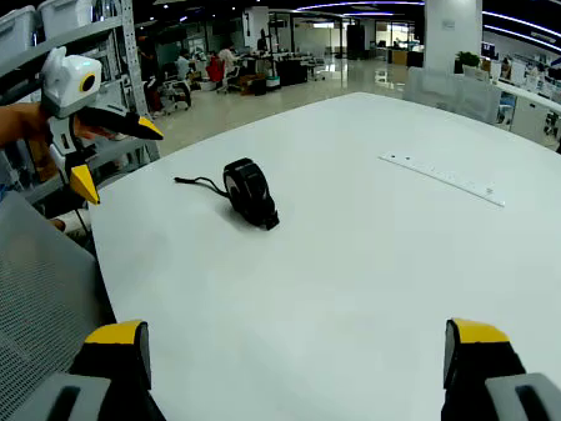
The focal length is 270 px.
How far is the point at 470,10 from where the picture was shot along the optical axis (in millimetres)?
2920

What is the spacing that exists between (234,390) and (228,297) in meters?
0.12

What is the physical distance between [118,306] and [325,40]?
6220mm

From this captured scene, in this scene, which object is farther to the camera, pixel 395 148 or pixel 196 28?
pixel 196 28

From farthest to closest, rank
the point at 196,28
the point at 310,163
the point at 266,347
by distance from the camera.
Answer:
the point at 196,28 > the point at 310,163 > the point at 266,347

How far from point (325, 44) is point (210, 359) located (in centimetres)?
623.1

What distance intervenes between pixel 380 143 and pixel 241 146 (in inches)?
13.91

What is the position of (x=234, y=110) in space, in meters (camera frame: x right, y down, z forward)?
(-0.700, -1.466, 3.666)

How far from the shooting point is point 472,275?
26.8 centimetres

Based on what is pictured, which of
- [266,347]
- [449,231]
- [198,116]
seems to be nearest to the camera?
[266,347]

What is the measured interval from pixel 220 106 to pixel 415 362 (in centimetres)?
435.2

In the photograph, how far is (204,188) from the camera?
0.51m

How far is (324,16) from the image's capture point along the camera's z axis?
489.1cm

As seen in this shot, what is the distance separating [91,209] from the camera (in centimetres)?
49.6

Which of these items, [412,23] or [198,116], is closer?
[198,116]

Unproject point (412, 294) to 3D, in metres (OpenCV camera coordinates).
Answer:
(0.152, 0.099, 0.269)

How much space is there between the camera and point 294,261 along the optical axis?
0.34 meters

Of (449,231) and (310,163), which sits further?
(310,163)

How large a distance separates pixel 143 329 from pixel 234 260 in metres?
0.25

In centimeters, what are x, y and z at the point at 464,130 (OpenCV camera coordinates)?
(59.3, -25.7, 67.8)

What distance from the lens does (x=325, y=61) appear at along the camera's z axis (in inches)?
199.50

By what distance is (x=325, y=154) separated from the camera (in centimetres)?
58.2

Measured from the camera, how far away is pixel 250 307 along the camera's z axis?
28.4 centimetres
